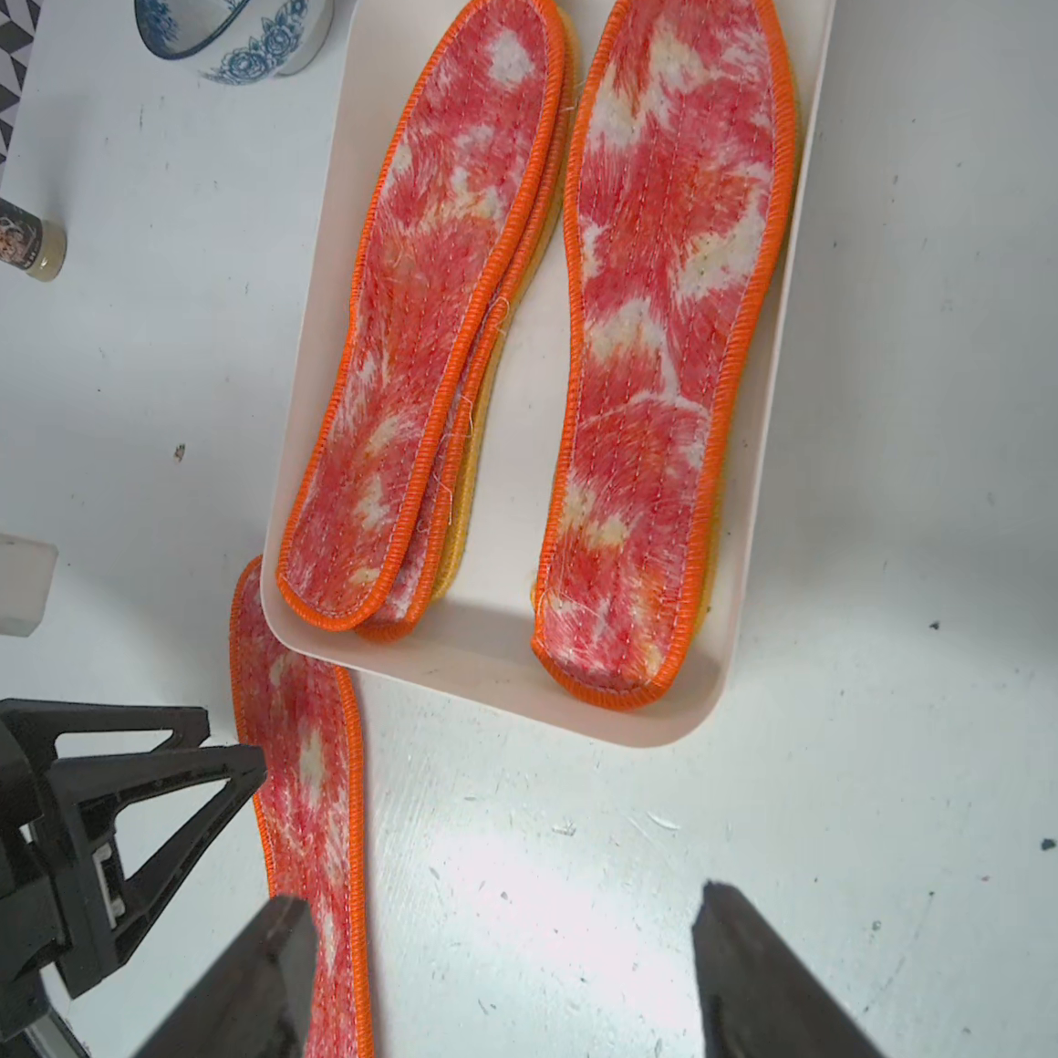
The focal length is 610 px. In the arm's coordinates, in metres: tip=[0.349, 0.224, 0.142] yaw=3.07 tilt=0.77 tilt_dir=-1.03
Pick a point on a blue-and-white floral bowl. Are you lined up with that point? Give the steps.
Blue-and-white floral bowl: pixel (243, 35)
Where the gripper would land, going straight down: (648, 773)
Offset right in the picture ≈ -0.167 m
Offset up in the picture ≈ 0.311 m
Picture right, in the arm's axes = (cos(yaw), sin(yaw)) = (cos(3.07), sin(3.07)) = (-0.997, 0.072)
Picture up, in the arm's axes = (-sin(yaw), cos(yaw)) = (-0.072, -0.997)
Move = offset right × picture right + offset up × picture up = -0.167 × (-0.997, 0.072) + 0.311 × (-0.072, -0.997) = (0.144, -0.322) m
New position = tip + move = (0.349, 0.224) + (0.144, -0.322) = (0.493, -0.098) m
Distance to move = √(0.144² + (-0.322)²) = 0.353 m
Lined up (within 0.02 m)? 0.353 ≥ 0.02, so no
